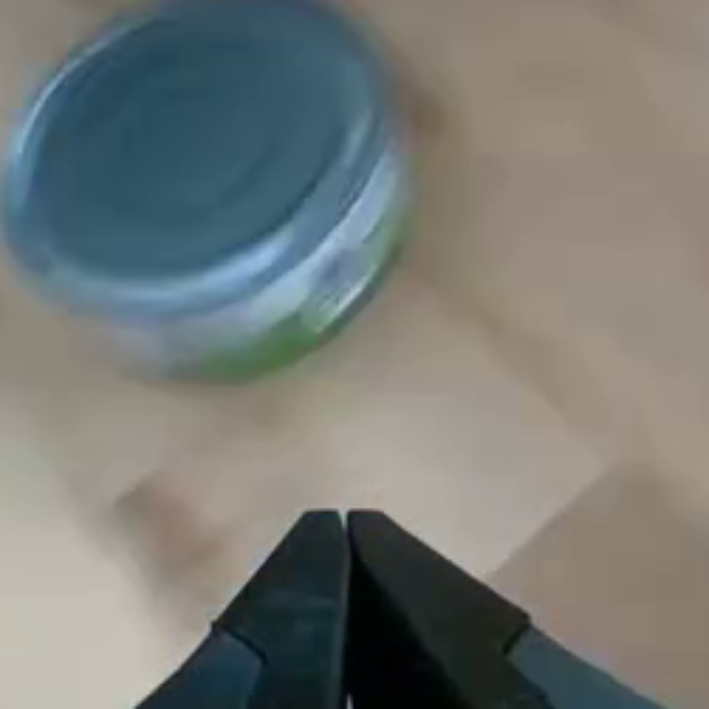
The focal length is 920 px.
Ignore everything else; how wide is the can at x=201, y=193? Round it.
Somewhere near 0.08 m.
